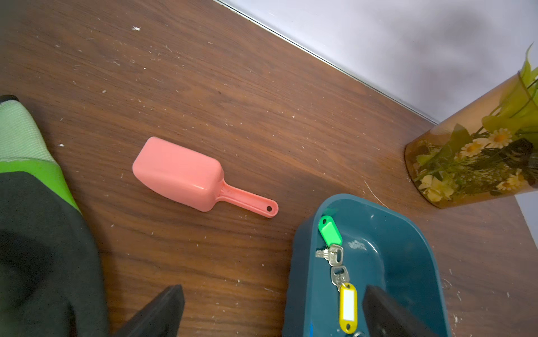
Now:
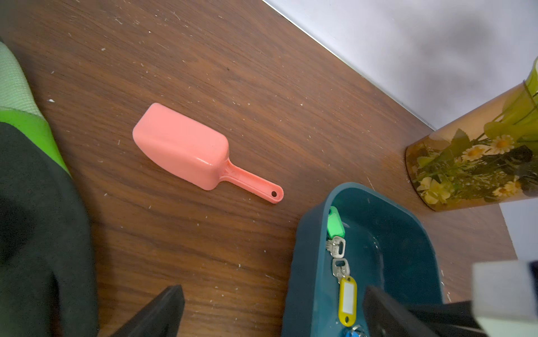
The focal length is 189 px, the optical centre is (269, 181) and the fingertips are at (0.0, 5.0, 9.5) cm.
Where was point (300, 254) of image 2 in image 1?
[295, 266]
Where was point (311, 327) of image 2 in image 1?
[303, 334]
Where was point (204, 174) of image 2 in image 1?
[200, 198]
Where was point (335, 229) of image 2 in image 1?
[332, 237]
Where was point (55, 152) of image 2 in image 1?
[66, 192]
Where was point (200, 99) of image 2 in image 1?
[194, 125]
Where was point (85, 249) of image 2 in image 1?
[96, 278]
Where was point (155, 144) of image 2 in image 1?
[153, 176]
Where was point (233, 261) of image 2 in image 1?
[233, 277]
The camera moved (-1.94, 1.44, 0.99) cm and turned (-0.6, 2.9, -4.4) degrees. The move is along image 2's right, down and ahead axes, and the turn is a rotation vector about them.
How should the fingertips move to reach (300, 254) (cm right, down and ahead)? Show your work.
Same point in image 1: (295, 266)
Lens distortion: small
Corrected for the turn = (295, 266) rotated by (0.6, -2.9, 4.4) degrees = (279, 265)
Disparity in x = 279 - 300 = -21 px
Pixels from centre = 279 - 269 = 10 px
Depth = (focal length * move right - pixels from centre * move ahead) / disparity = (189 * (-1.94) - 10 * 0.99) / (-21) = (-366.66 - 9.9) / (-21) = -376.56 / (-21) = 17.9 cm
Right of the camera ≈ 2.9 cm
Down from the camera ≈ 6.4 cm
From the fingertips = (right, down, depth) - fingertips = (2.9, 6.4, 17.9) - (0.0, 5.0, 9.5) = (2.9, 1.4, 8.4) cm
Is that point where the fingertips would close? no
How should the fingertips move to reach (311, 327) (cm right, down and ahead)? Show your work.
Same point in image 1: (303, 334)
Lens distortion: small
Corrected for the turn = (303, 334) rotated by (0.6, -2.9, 4.4) degrees = (281, 332)
Disparity in x = 281 - 311 = -30 px
Pixels from centre = 281 - 269 = 12 px
Depth = (focal length * move right - pixels from centre * move ahead) / disparity = (189 * (-1.94) - 12 * 0.99) / (-30) = (-366.66 - 11.88) / (-30) = -378.54 / (-30) = 12.6 cm
Right of the camera ≈ 2.8 cm
Down from the camera ≈ 9.0 cm
From the fingertips = (right, down, depth) - fingertips = (2.8, 9.0, 12.6) - (0.0, 5.0, 9.5) = (2.8, 4.0, 3.1) cm
Is that point where the fingertips would close? no
